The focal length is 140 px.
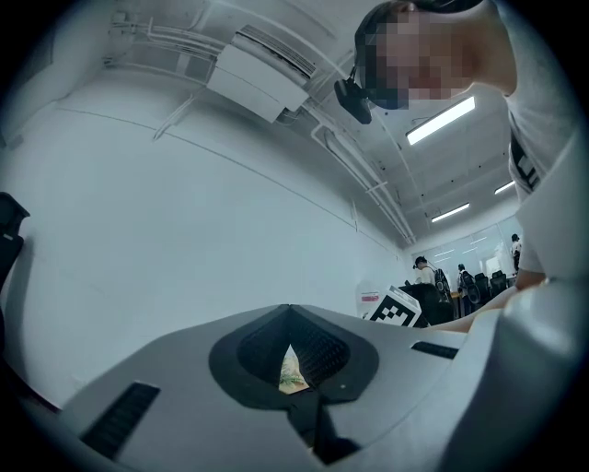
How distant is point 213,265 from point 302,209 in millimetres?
996

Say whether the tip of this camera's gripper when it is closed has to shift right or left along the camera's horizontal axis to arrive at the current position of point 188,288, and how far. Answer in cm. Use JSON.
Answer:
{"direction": "left", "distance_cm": 57.7}

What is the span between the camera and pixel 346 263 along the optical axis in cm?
164.2

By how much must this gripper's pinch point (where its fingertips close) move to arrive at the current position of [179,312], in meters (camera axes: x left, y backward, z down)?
(0.601, -0.430, 0.347)

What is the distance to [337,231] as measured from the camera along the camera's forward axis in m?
1.737

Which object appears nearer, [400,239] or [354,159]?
[354,159]

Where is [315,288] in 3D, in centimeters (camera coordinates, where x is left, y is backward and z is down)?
(-19.4, -118.9, 47.0)

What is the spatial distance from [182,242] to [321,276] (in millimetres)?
1153

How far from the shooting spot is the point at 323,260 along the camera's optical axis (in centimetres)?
137.8

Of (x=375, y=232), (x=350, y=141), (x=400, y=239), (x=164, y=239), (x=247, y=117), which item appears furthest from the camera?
(x=400, y=239)

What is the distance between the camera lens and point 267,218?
1.110 meters

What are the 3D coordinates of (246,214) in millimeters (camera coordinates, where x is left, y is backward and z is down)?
(355, -1000, -160)

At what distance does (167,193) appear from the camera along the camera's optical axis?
2.204ft

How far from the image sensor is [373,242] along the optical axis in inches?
97.36

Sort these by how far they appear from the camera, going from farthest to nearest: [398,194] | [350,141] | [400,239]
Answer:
[400,239] > [398,194] > [350,141]

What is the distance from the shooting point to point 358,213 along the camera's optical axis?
2464 millimetres

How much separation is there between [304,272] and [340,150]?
1.559 m

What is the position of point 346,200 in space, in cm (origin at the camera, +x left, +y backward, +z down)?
(-91.5, -227.2, -60.9)

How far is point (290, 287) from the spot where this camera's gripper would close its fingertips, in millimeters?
986

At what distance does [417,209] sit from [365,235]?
10.939 ft

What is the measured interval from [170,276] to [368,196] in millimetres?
3918

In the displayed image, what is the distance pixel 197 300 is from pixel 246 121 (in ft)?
6.297

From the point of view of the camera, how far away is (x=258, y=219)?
1053 millimetres

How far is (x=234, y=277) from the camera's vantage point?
2.633 ft

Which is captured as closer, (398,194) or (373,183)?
(373,183)

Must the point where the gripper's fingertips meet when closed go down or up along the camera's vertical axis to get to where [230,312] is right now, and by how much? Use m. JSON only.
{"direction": "down", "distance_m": 0.394}

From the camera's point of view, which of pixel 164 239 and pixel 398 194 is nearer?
pixel 164 239
